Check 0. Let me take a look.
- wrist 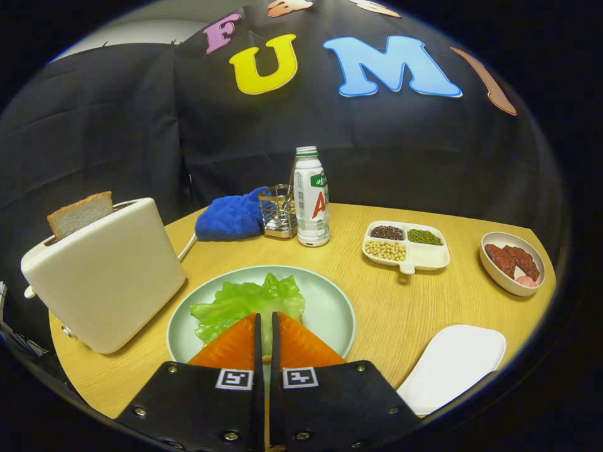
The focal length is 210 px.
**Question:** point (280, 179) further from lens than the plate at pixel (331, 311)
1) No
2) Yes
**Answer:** 2) Yes

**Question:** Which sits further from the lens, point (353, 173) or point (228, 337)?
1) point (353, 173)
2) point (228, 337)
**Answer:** 1) point (353, 173)

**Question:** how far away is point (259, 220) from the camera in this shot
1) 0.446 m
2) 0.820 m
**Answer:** 1) 0.446 m

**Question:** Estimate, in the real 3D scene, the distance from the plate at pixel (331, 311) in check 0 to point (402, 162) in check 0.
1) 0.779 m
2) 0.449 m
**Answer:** 2) 0.449 m

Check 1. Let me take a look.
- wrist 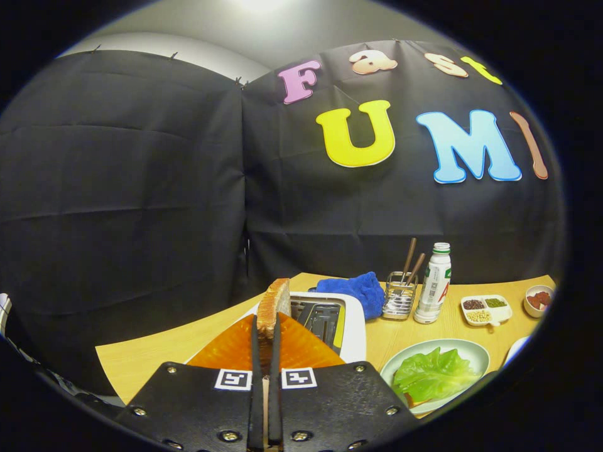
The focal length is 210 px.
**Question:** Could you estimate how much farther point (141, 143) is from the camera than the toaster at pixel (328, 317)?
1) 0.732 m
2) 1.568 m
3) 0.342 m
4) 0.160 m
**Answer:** 3) 0.342 m

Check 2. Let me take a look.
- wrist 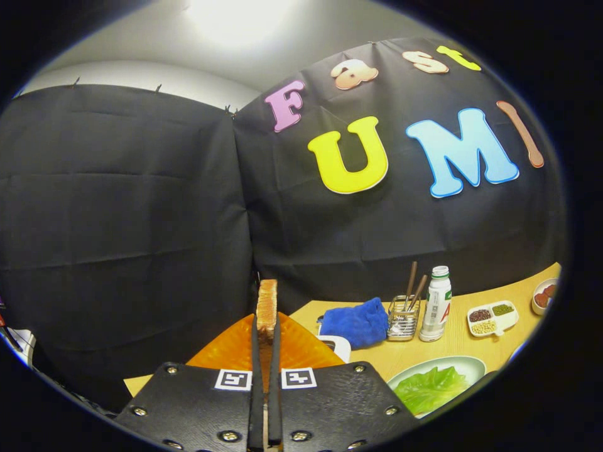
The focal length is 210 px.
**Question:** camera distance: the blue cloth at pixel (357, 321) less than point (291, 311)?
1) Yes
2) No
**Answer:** 1) Yes

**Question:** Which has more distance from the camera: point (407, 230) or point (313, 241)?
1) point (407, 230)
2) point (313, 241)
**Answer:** 2) point (313, 241)

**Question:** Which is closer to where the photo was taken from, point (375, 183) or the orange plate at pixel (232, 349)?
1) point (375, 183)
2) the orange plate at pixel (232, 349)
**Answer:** 2) the orange plate at pixel (232, 349)

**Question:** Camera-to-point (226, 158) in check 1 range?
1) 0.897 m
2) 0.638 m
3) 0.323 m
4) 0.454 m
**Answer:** 1) 0.897 m

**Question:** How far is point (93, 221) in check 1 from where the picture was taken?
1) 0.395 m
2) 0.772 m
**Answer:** 1) 0.395 m

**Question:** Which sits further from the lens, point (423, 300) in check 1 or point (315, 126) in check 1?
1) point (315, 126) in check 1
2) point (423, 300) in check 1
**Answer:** 1) point (315, 126) in check 1

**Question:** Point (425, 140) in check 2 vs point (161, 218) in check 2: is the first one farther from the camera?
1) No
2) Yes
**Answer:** 1) No

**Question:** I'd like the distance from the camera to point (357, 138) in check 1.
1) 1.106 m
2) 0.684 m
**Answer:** 2) 0.684 m

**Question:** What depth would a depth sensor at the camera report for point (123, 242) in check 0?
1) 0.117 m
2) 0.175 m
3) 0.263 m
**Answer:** 2) 0.175 m

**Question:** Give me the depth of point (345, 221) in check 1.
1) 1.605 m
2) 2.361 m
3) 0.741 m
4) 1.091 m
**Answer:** 3) 0.741 m

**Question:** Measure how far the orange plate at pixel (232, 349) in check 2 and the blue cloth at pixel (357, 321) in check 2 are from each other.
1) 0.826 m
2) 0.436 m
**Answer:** 2) 0.436 m

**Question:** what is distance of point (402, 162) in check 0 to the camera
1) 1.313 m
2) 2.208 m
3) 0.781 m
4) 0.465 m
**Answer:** 4) 0.465 m

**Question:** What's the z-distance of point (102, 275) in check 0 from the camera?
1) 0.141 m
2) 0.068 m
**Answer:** 1) 0.141 m

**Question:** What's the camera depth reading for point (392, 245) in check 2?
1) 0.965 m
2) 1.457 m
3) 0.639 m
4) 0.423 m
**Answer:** 3) 0.639 m

